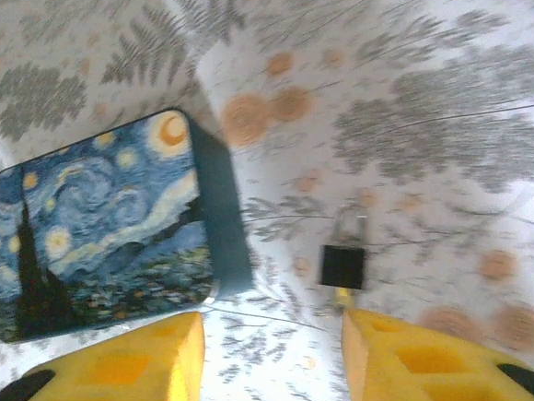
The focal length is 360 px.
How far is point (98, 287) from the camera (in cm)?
23.0
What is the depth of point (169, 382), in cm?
6.5
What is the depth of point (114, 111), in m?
0.348
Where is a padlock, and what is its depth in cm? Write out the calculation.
Position in the image: (344, 253)
Edge pixels: (340, 307), (346, 206)
Size in pixels = √((346 − 340)² + (307 − 206)²) = 101 px
Physical size ≈ 7.3 cm
Depth = focal length × physical size / size in pixels = 360 × 7.3 / 101 = 26.0 cm
